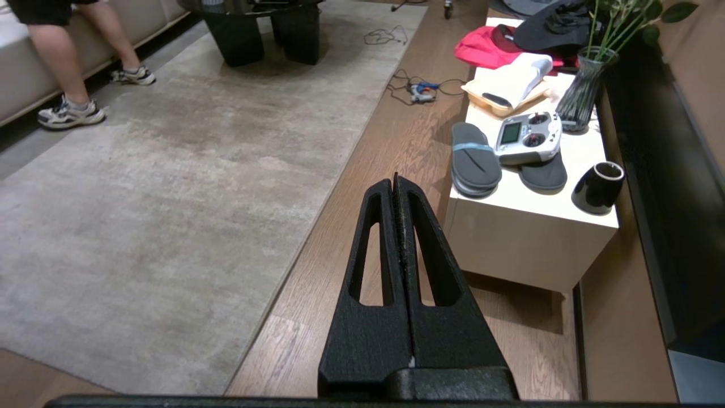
Q1. Depth check: is the point at x=554, y=273 in front of the floor @ x=332, y=234 from the camera's point of view?
A1. yes

Q2. Can you tell if the point at x=433, y=33 is closer to the camera than the point at x=58, y=213?
A2. no

Q3. the depth at the point at x=88, y=88?
A3. 2.10 m

Q4. How far back from the lens is the point at x=372, y=287?
A4. 1.18 m

Q5. How far away does the point at x=473, y=227 sit from the point where this was shot?
A5. 0.95 m

Q6. How far back from the lens is the point at x=665, y=301?
A6. 0.70 m

